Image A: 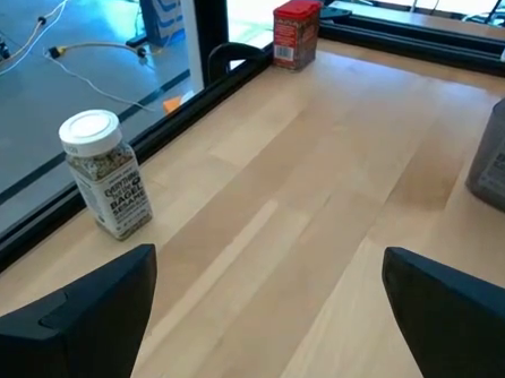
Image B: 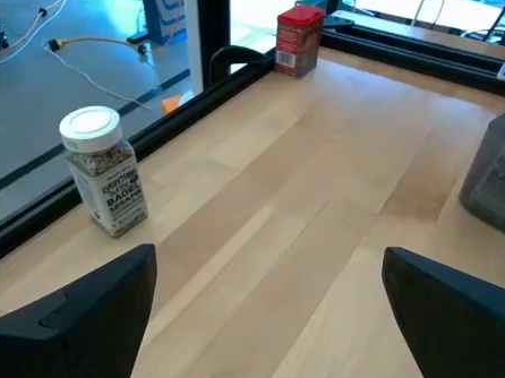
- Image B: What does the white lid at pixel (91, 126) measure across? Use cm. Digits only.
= 4.2
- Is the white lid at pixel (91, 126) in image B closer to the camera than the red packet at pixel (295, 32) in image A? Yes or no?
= Yes.
